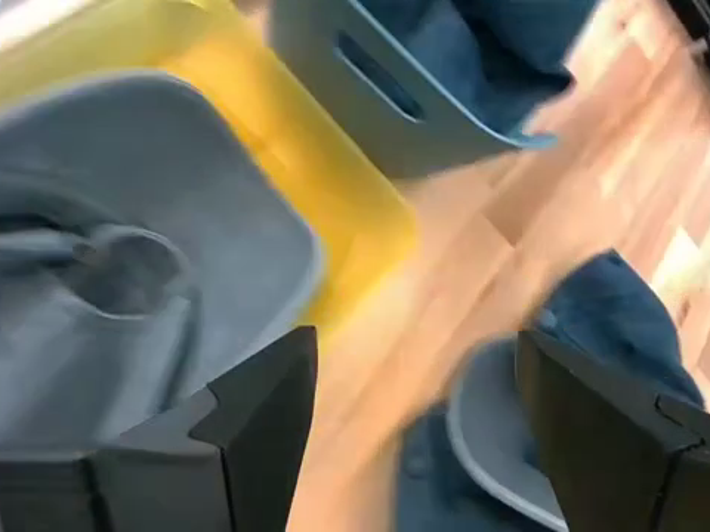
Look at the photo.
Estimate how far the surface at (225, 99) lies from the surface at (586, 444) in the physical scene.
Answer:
28.5 cm
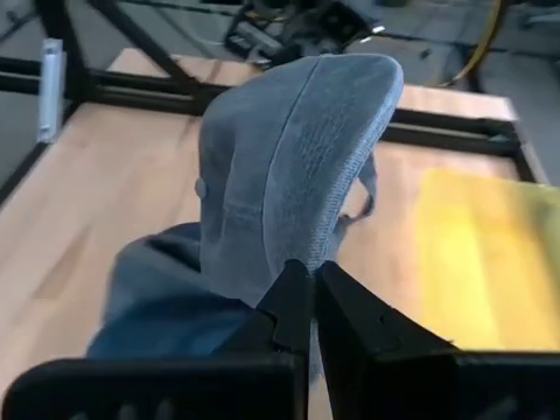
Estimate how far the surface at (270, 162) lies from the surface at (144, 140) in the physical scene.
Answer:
51.5 cm
